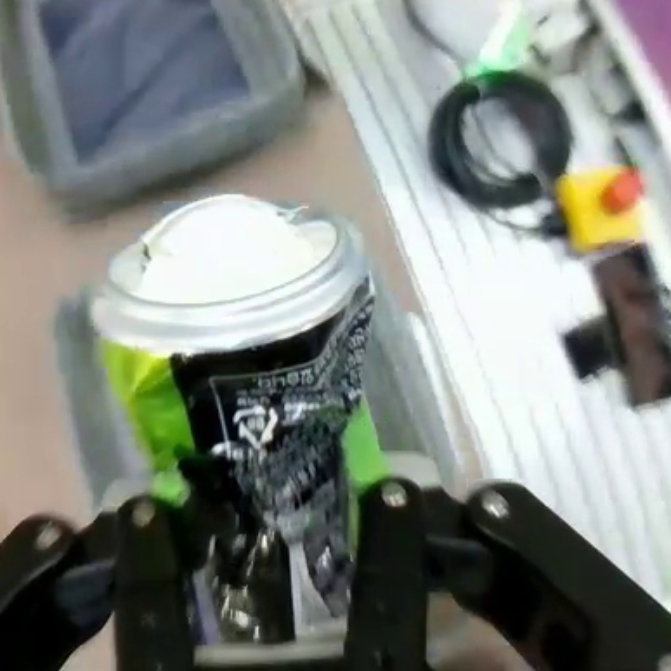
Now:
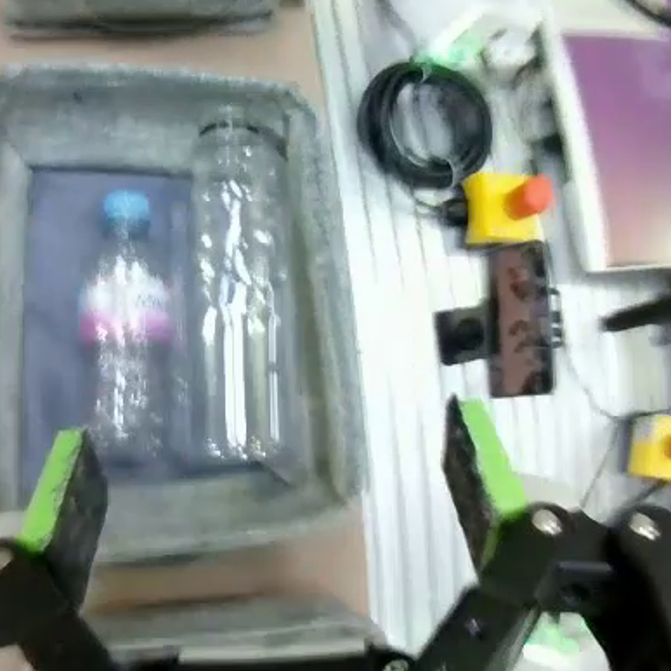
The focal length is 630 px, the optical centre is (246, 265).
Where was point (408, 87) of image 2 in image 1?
[468, 110]
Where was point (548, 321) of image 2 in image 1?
[666, 322]
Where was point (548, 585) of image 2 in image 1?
on the gripper
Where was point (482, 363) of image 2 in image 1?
[615, 375]
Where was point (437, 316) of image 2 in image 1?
[563, 337]
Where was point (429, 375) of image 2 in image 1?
[568, 398]
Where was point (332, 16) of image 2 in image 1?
[373, 59]
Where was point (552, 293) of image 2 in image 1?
[662, 293]
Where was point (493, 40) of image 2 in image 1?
[539, 27]
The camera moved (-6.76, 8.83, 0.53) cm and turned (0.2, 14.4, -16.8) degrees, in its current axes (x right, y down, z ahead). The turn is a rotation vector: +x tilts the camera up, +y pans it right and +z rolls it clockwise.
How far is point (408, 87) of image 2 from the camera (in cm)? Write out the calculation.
Match in image 1: (468, 110)
Lens distortion: too large to triangulate
Depth by eye: about 68.3 cm
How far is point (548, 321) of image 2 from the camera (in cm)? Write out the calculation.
Match in image 1: (666, 322)
Lens distortion: too large to triangulate
Depth by eye: about 53.7 cm
